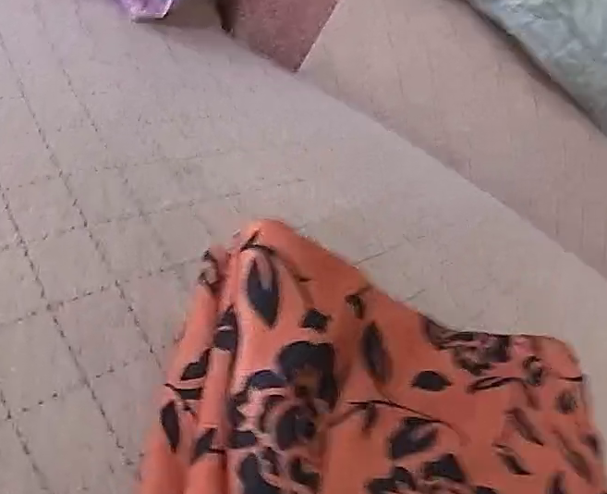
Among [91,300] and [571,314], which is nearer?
[91,300]

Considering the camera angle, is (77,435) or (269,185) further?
(269,185)

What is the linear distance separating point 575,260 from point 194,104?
450 millimetres

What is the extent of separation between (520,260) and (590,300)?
0.11 meters

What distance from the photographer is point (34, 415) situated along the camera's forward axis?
0.19 metres

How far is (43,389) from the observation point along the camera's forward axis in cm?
19.8

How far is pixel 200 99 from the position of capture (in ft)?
1.31

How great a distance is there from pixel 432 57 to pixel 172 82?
265 mm

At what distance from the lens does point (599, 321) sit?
1.729 feet

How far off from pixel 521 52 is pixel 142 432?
1.626 feet

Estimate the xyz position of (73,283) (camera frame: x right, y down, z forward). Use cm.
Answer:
(-10.2, 1.3, 23.8)

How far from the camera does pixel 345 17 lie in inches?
20.78

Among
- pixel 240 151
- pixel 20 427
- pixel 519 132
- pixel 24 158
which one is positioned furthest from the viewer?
pixel 519 132

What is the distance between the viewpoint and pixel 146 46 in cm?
41.4

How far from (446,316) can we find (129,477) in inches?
10.01

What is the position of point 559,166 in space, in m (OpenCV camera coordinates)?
(0.278, -0.100, 0.581)

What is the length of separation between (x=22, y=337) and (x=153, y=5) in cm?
33.1

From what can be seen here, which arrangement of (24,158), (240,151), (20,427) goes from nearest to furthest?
1. (20,427)
2. (24,158)
3. (240,151)

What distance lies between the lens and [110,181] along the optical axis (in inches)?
11.56

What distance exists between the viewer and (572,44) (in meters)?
0.48

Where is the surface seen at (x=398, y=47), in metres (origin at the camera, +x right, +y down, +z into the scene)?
(0.092, -0.200, 0.533)

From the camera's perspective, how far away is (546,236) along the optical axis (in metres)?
0.60

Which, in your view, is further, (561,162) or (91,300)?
(561,162)
